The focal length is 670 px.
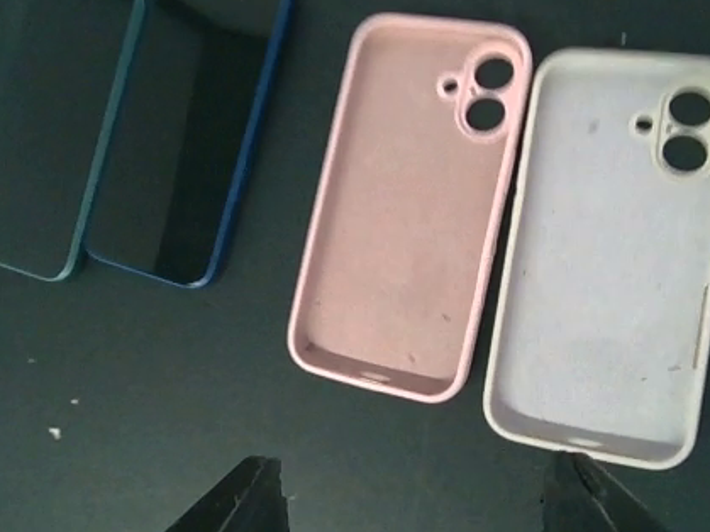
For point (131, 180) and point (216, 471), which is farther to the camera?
point (131, 180)

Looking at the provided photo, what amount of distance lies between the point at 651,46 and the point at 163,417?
10.18 inches

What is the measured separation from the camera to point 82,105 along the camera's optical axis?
322 millimetres

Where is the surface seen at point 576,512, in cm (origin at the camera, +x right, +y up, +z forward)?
(2.8, -3.1, 8.1)

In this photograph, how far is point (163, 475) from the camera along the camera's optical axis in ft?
0.990

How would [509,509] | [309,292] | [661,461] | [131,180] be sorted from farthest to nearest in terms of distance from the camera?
1. [131,180]
2. [309,292]
3. [509,509]
4. [661,461]

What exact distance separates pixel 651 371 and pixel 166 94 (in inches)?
9.51

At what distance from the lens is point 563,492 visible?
8.8 cm

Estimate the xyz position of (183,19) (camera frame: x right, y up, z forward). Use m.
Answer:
(-0.079, 0.115, 0.312)

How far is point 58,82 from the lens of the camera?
32.8 cm

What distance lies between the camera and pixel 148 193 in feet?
1.020

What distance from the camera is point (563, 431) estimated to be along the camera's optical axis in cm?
24.5

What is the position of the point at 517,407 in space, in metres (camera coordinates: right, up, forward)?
(0.063, -0.054, 0.252)

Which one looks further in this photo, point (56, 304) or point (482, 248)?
point (56, 304)

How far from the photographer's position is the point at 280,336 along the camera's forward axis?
28.9cm

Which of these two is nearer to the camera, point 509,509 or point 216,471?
point 509,509

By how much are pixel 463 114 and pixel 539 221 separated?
0.054 m

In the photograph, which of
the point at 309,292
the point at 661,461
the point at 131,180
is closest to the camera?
the point at 661,461

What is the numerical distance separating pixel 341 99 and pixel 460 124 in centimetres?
5.1

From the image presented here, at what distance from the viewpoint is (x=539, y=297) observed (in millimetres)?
253

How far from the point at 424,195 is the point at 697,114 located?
10.8 cm

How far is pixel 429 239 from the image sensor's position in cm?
26.8
